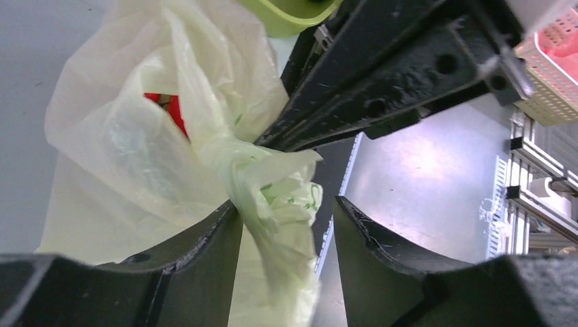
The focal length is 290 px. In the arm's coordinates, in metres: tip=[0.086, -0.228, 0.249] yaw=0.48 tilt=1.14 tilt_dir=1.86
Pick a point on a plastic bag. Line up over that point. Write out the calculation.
Plastic bag: pixel (143, 180)
Spot straight below the gripper: (288, 201)
Offset right in the picture: about -0.070 m
Offset up in the picture: about 0.014 m
Picture right, in the arm's axes = (cos(yaw), sin(yaw)) = (cos(0.48), sin(0.48)) = (0.887, 0.462)
Picture up, in the arm's axes = (-sin(yaw), cos(yaw)) = (-0.462, 0.887)
Move = offset right * picture right + offset up * picture up = -0.070 * (0.887, 0.462) + 0.014 * (-0.462, 0.887) = (-0.069, -0.020) m
New position = tip + move = (0.086, -0.228) + (-0.069, -0.020) = (0.017, -0.248) m
Length of the move = sqrt((-0.069)^2 + (-0.020)^2) = 0.072 m
Already lined up (within 0.02 m)? 0.072 >= 0.02, so no
